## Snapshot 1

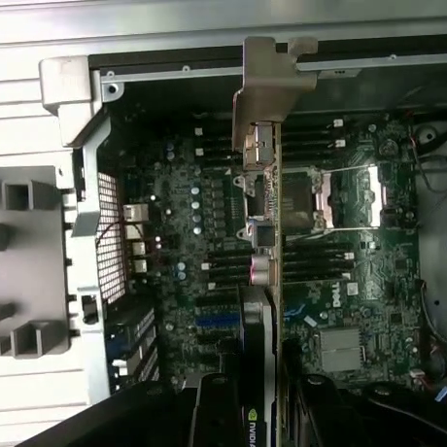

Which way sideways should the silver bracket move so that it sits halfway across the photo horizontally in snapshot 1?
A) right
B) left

A) right

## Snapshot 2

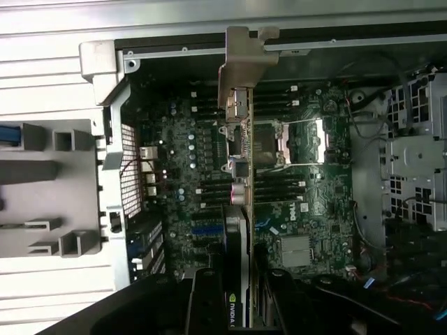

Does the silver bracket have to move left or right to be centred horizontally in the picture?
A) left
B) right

B) right

